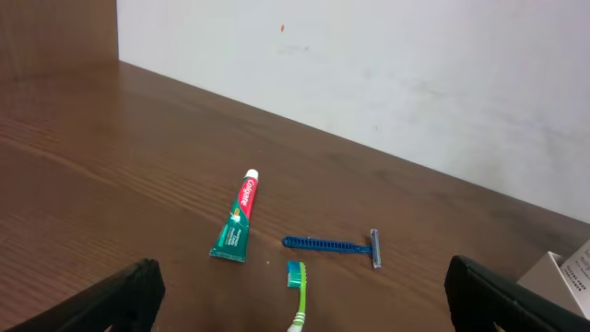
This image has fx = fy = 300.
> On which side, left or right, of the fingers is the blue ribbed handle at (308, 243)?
right
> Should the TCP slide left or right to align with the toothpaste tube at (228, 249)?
left
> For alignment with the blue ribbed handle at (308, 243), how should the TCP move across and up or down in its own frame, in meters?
right by 0.013 meters / down by 0.153 meters
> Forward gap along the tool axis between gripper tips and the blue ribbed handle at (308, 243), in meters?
approximately 0.193 meters
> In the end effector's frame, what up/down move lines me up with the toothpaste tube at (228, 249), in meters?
down by 0.131 meters
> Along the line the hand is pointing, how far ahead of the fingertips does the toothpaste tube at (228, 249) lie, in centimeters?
approximately 15.9 centimeters
